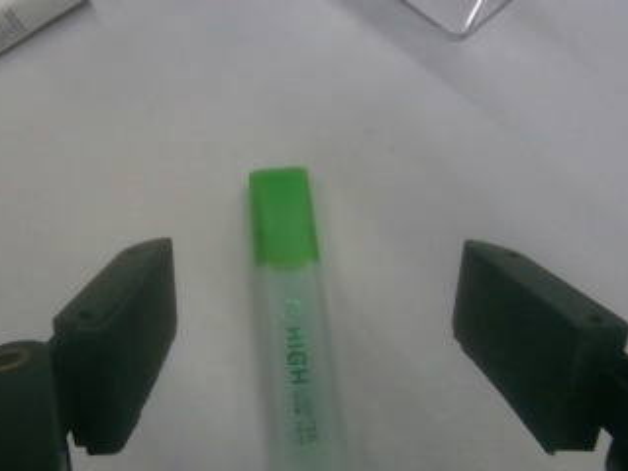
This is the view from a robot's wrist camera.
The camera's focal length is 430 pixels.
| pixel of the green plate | can't see any green plate |
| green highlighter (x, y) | x=293, y=314 |
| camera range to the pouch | not visible |
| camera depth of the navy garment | not visible |
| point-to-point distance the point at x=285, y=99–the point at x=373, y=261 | 0.085 m |
